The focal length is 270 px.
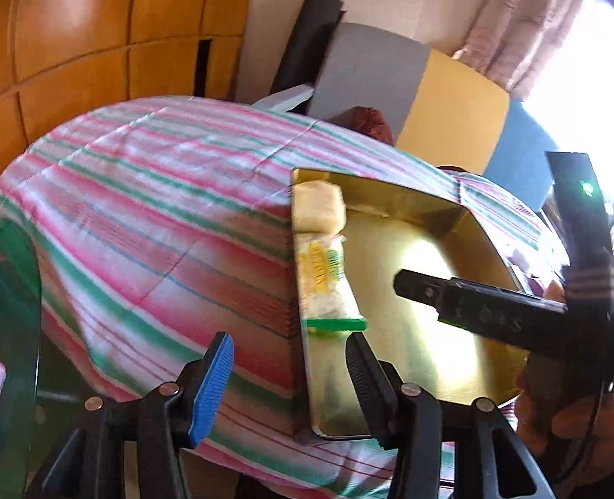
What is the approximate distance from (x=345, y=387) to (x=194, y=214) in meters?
0.239

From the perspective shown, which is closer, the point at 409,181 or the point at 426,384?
the point at 426,384

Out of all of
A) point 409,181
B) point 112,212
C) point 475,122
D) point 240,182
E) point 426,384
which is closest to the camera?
point 426,384

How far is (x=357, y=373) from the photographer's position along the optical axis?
0.097 meters

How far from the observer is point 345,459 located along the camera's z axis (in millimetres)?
150

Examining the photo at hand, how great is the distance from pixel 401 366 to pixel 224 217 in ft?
0.796

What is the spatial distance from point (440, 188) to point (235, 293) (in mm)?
471

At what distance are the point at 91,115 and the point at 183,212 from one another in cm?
51.0

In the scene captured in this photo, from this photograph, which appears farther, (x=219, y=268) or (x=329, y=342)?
(x=219, y=268)

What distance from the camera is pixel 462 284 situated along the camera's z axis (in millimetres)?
118

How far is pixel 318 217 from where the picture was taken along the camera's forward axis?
26.6cm

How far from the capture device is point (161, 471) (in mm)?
37

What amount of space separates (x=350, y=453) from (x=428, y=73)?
113.5 cm

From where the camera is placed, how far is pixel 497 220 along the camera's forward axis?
491mm

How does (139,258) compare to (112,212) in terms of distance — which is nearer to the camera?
(139,258)

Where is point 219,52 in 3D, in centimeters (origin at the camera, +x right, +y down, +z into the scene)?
(-37.4, -90.6, 91.7)

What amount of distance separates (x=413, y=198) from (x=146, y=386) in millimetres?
372

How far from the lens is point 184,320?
0.194 meters

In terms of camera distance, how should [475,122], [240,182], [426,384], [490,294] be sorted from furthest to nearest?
[475,122] → [240,182] → [426,384] → [490,294]

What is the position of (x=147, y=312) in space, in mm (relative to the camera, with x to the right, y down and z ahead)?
(-133, 51, 188)

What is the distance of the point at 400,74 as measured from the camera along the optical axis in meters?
0.819

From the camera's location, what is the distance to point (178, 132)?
1.379 feet

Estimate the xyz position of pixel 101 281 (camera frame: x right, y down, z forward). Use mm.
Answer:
(-189, 27, 191)
